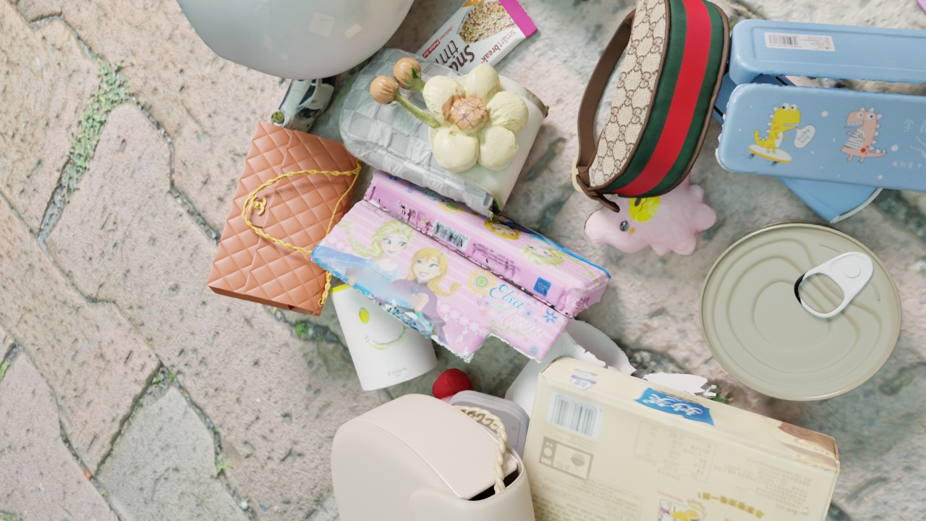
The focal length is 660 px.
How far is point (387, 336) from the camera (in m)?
0.62
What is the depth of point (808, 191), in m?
0.47
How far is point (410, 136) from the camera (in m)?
0.52
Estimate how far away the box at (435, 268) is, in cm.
57.6
